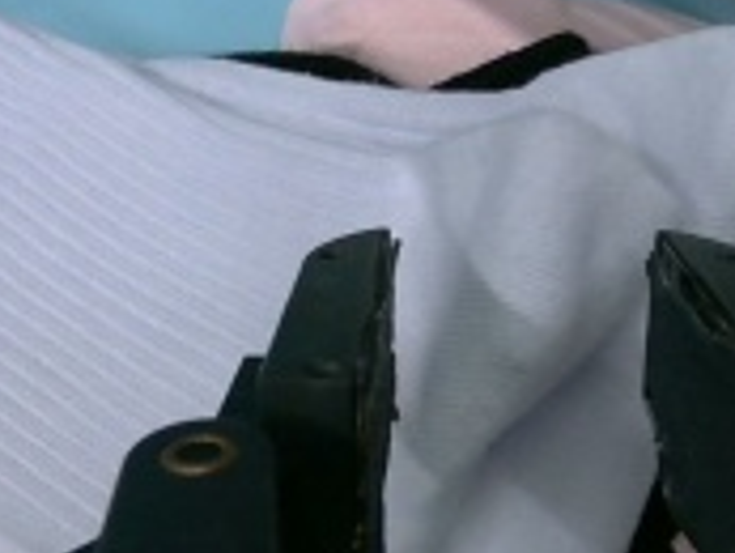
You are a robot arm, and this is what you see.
**Question:** Find the distance between the white sock at <74, 265> and the camera. In centimeters, please.
**Answer:** 15.6

**Question:** Could you tell me how far apart the white sock at <74, 265> and the point at <235, 542> really are, in centimeters?
**Answer:** 10.4

**Question:** Please give distance of the point at <528, 448> from the point at <82, 474>. In centimeters, please.
**Answer:** 6.7

**Question:** Estimate the camera's range to the point at <426, 504>. In centimeters, please.
**Answer:** 12.1

**Question:** Give the depth of the point at <448, 185> relative to the camera. In centimeters, please.
**Answer:** 12.2

**Question:** Looking at this photo, is the point at <528, 448> farther from the camera than the point at <176, 278>?
**Answer:** No.

**Question:** From the viewpoint of this shot, is the point at <235, 542> under 3 cm away?
**Answer:** No.

